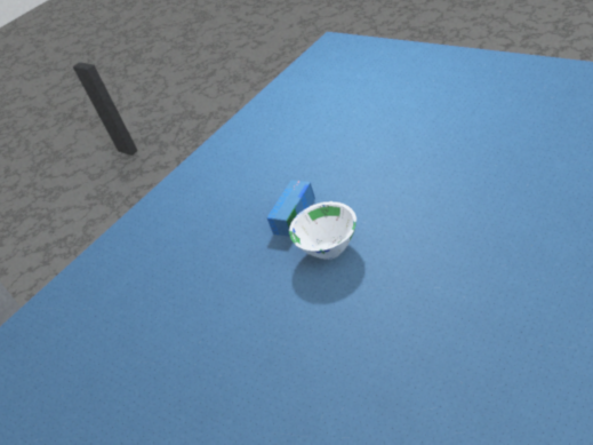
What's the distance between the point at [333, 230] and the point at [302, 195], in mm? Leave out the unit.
95
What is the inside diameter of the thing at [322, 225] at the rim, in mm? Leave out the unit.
102
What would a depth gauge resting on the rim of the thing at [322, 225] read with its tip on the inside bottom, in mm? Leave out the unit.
50
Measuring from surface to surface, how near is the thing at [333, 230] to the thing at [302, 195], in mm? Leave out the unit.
29
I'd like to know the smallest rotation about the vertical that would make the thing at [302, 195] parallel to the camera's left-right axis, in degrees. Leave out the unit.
65
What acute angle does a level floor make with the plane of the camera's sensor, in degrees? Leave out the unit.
49
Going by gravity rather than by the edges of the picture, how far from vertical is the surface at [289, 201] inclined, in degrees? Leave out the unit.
89
